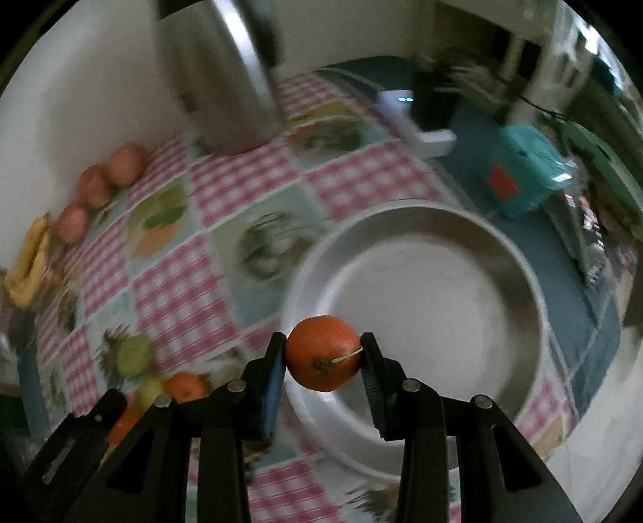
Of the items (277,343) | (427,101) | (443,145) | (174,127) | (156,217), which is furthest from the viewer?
(174,127)

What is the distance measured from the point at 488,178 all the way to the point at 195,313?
1.155ft

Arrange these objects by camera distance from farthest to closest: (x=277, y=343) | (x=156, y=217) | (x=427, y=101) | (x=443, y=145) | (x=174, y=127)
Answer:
(x=174, y=127)
(x=156, y=217)
(x=443, y=145)
(x=427, y=101)
(x=277, y=343)

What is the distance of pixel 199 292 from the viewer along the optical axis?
9.00 inches

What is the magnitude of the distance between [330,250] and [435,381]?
5.65 inches

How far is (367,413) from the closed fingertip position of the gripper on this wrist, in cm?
9.9

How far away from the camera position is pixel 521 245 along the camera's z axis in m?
0.21

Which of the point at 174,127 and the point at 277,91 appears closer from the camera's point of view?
the point at 277,91

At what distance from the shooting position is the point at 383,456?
0.501ft

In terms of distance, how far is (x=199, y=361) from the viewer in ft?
0.68

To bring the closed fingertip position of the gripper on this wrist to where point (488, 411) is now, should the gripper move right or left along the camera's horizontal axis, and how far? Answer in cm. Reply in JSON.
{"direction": "right", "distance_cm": 5.4}

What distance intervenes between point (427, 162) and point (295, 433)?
1.031 ft

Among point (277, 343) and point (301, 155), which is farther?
point (301, 155)

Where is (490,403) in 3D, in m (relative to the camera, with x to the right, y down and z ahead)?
(0.058, 0.043, 0.061)

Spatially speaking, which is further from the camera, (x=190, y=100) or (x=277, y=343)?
(x=190, y=100)

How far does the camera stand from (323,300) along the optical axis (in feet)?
0.68

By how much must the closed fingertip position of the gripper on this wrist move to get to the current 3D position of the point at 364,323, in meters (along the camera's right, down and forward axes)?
(0.036, 0.003, 0.075)

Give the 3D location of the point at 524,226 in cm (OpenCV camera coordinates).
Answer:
(24.3, -6.0, 21.4)

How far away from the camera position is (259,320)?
21.5 centimetres

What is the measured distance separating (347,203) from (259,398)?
0.682ft

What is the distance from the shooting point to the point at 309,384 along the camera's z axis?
10.5 centimetres

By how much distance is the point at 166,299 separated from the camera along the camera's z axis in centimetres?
23.1

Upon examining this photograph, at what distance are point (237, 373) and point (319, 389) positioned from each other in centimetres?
12.5

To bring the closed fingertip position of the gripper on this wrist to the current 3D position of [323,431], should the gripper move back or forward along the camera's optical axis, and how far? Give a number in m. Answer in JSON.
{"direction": "forward", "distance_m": 0.027}

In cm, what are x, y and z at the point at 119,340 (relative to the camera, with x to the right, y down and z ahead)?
(-24.8, 7.9, 22.3)

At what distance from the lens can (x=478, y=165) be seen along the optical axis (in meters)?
0.24

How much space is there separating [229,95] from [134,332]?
0.951ft
